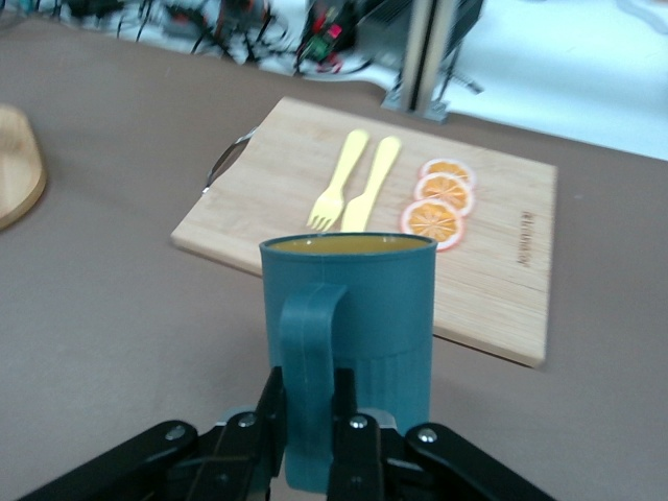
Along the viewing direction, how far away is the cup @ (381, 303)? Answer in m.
That's 0.155 meters.
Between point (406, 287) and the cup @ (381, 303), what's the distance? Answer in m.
Just about 0.012 meters.
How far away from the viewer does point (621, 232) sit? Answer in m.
Maybe 0.406 meters.
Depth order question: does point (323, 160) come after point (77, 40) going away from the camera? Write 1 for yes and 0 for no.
0
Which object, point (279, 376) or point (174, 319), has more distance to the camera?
Point (174, 319) sits farther back.
